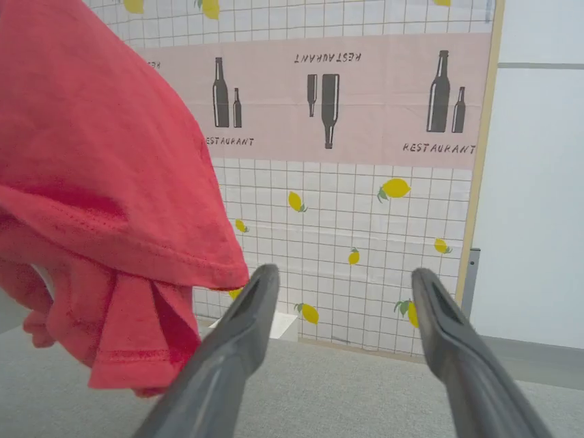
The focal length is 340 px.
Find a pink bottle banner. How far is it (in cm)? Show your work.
Location: (367, 100)
Opposite edges: (314, 39), (317, 161)
Span in the image = √((317 - 314)² + (161 - 39)²) = 122 px
Real span ≈ 30.2 cm
Depth = focal length · real span / span in the image = 340 · 30.2 / 122 = 84.2 cm
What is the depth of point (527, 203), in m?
0.92
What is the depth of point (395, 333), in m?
0.96
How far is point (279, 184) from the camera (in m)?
0.95
